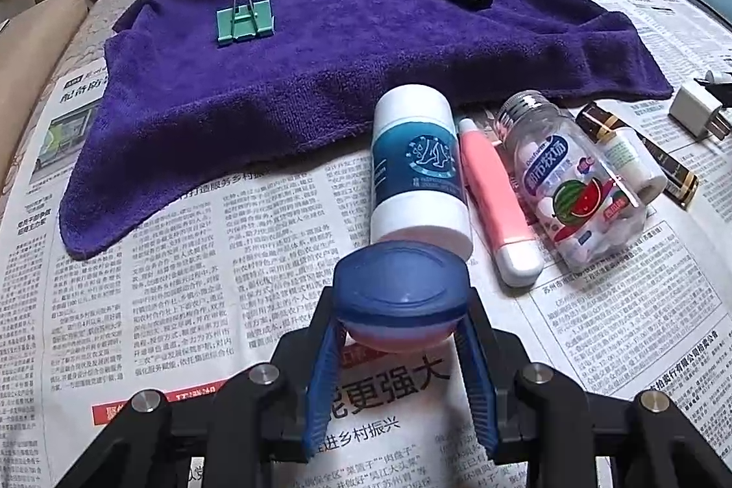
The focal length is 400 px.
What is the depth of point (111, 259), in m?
0.149
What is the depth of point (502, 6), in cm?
29.7
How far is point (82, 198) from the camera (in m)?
0.148
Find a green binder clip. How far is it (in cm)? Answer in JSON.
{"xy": [250, 21], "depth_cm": 25.5}
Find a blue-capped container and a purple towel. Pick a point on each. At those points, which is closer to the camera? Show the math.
Blue-capped container: at (398, 296), depth ≈ 9.6 cm
Purple towel: at (189, 108), depth ≈ 15.6 cm
Compare the depths: 9.6 < 15.6
Closer to the camera: blue-capped container
